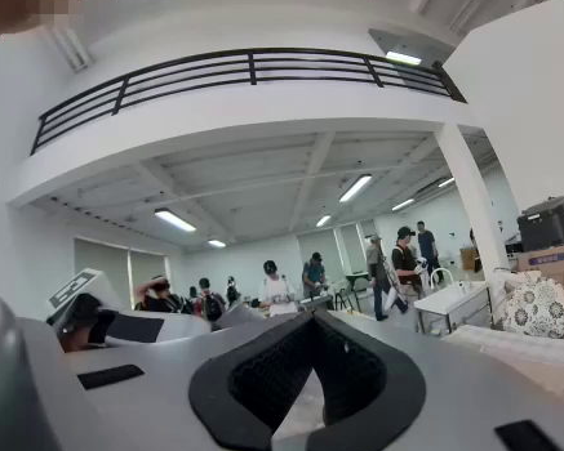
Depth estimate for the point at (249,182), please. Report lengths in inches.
110.5
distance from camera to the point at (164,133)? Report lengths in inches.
52.5
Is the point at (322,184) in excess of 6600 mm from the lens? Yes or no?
No
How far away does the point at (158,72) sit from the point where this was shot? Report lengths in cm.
165.6
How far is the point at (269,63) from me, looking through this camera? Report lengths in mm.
1773
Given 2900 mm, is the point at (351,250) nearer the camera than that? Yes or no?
No
